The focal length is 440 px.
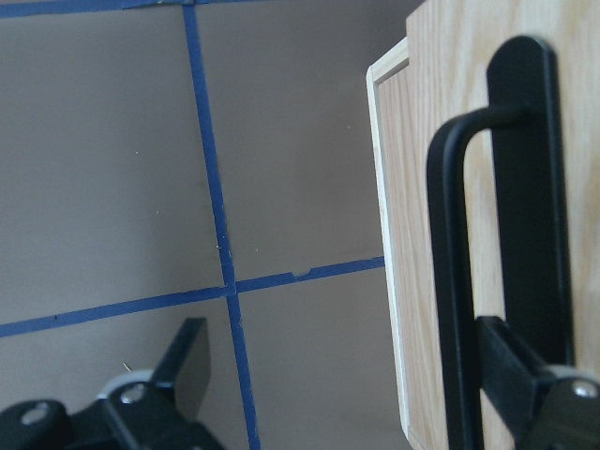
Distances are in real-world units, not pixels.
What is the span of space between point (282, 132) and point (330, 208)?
77 millimetres

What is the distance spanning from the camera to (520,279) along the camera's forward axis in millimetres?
182

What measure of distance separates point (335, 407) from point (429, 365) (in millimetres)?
112

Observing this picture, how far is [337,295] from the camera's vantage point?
393 mm

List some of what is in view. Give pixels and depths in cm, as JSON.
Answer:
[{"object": "handle", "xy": [449, 282], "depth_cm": 14.2}]

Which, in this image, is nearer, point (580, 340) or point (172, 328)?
point (580, 340)

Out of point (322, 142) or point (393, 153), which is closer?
point (393, 153)

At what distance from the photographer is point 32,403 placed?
0.095m

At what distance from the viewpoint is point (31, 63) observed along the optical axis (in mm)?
331

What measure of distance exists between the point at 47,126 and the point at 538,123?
0.337 meters

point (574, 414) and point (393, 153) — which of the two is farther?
point (393, 153)

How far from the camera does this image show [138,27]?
34.3 cm

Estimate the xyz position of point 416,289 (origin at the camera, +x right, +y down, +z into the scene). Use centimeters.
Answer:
(8.5, 5.1, 34.4)

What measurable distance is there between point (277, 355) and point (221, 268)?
93 millimetres

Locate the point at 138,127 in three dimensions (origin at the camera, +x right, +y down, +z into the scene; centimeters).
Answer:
(-13.5, -7.6, 35.0)

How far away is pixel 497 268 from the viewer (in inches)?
7.85

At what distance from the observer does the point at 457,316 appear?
0.140m

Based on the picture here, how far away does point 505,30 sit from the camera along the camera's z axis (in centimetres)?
19.1
